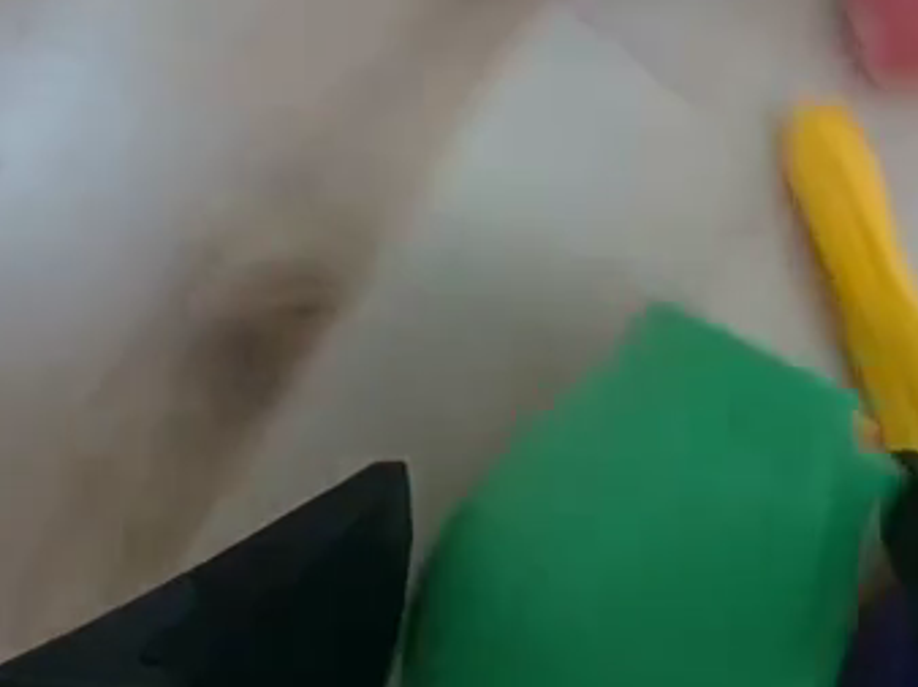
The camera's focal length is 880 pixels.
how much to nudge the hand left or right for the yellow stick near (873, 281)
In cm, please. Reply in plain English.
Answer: It comes to 3.6 centimetres to the right.
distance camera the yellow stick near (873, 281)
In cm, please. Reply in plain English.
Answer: That's 13.2 centimetres.
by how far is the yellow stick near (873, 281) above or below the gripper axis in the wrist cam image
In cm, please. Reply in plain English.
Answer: Estimate: 1.9 centimetres up.
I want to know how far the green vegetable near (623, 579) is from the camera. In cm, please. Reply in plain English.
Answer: Depth: 9.1 centimetres.
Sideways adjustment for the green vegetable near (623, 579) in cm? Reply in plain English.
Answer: It comes to 0.4 centimetres to the left.
